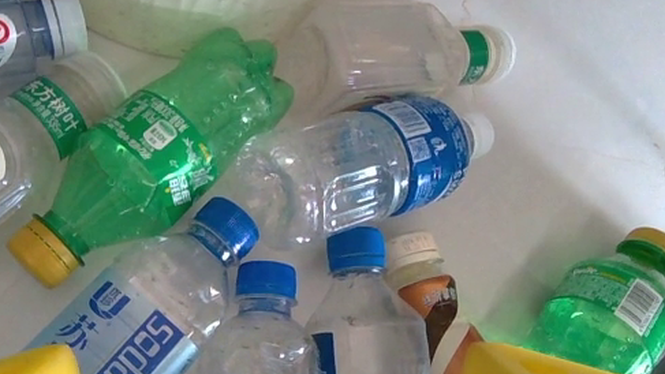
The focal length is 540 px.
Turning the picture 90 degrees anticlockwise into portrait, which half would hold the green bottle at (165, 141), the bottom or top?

Bottom.

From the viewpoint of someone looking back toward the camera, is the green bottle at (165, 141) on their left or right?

Right.

